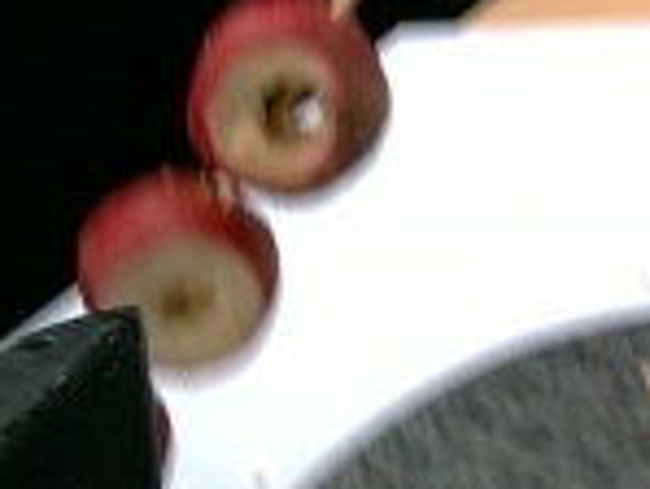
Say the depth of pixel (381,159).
50cm
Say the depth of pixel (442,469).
26cm
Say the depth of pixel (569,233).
35cm
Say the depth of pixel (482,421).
26cm
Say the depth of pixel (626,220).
33cm
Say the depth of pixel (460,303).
35cm
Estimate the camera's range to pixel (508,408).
26cm
